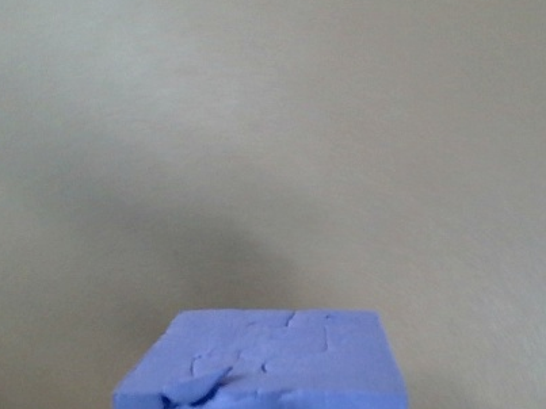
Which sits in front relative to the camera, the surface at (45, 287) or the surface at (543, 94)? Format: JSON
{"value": "surface at (543, 94)"}
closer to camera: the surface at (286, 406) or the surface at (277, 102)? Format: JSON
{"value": "surface at (286, 406)"}
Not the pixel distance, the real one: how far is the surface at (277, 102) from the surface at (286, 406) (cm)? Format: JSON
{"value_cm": 20.7}
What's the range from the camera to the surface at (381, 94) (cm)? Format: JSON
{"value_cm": 27.6}
